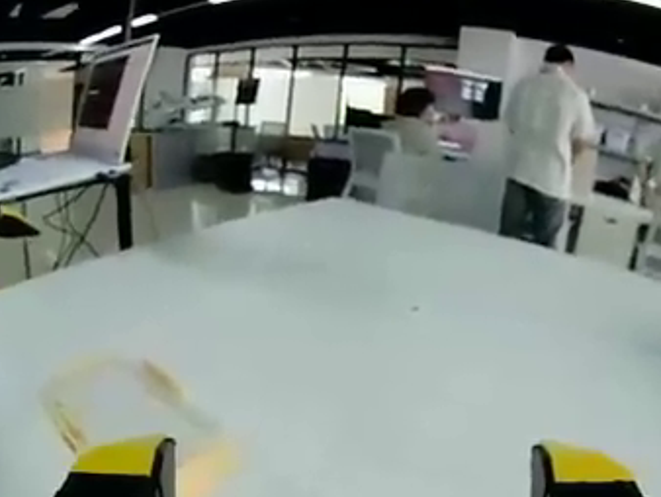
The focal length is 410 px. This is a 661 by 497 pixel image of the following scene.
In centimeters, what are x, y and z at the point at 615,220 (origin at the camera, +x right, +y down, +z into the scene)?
(197.2, -21.9, 239.1)

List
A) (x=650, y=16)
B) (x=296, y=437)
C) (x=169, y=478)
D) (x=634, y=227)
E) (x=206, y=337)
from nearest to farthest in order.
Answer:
(x=169, y=478) < (x=296, y=437) < (x=206, y=337) < (x=634, y=227) < (x=650, y=16)

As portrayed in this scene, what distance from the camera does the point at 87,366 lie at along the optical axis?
0.357 metres

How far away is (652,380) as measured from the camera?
0.404 m

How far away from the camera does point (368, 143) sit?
2.681m

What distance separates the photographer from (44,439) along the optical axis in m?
0.254

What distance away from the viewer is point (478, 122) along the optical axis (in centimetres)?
327.3

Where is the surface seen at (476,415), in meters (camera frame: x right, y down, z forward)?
(0.137, 0.157, 0.352)

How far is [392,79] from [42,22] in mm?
5408

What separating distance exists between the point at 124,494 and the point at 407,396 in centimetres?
33.8

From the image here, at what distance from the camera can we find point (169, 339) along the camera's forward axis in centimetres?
43.1

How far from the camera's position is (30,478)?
21.2 cm

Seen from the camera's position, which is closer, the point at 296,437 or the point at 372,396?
the point at 296,437

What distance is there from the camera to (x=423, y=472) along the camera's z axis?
0.924 feet

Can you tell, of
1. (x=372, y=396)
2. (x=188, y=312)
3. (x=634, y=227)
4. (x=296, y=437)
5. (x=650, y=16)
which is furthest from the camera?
(x=650, y=16)

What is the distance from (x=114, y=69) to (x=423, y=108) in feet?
7.491

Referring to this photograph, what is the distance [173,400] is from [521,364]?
383 mm

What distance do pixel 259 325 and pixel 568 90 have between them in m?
2.432

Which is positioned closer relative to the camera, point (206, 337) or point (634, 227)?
point (206, 337)

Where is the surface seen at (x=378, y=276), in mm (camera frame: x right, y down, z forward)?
(79, 47, 681)

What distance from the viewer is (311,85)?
5.911 meters

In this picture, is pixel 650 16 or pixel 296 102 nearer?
pixel 650 16

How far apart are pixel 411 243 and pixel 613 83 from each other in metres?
5.668
